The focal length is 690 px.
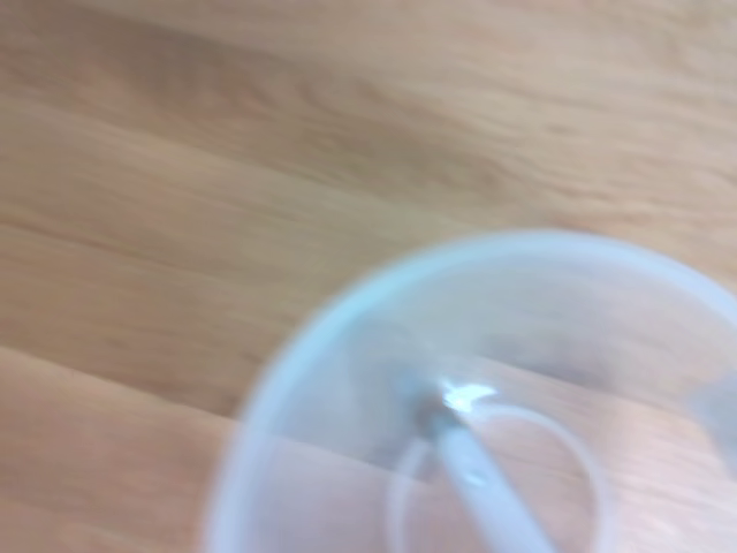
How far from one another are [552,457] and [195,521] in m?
0.141

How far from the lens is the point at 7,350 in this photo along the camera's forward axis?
0.280 metres

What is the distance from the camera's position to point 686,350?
0.884ft

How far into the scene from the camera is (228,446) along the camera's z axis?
27.4 centimetres

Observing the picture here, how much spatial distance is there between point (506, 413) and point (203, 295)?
0.129 metres

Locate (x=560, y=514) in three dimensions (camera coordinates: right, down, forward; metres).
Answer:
(0.070, 0.090, 0.268)

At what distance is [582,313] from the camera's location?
10.71 inches

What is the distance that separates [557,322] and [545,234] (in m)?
0.035

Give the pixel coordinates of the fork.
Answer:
(478, 477)

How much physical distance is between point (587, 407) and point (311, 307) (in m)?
0.115

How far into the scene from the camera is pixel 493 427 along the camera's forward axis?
272 mm

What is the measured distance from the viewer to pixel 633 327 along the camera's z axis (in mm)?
271

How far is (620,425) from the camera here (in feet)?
0.882

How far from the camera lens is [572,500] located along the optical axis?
26.8 cm

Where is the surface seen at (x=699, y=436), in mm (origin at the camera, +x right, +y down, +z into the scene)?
(123, 60, 267)
